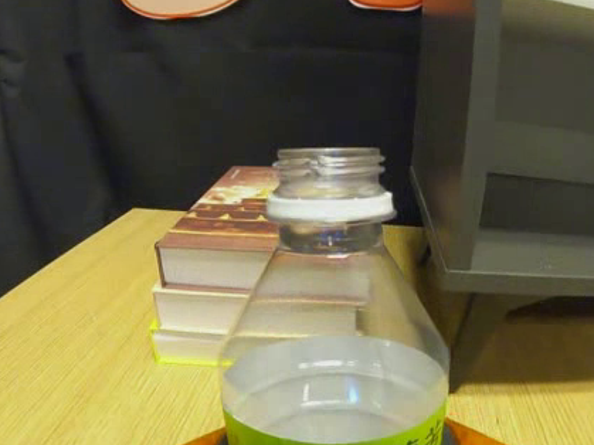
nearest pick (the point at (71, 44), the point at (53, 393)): The point at (53, 393)
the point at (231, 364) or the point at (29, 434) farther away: The point at (29, 434)
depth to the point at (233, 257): 31.7 centimeters
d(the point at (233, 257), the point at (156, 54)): 53.6 centimeters
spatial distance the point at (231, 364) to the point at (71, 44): 82.3 centimeters
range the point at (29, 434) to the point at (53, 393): 5.0 centimeters
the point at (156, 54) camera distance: 68.2 centimeters
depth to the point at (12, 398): 28.5 centimeters
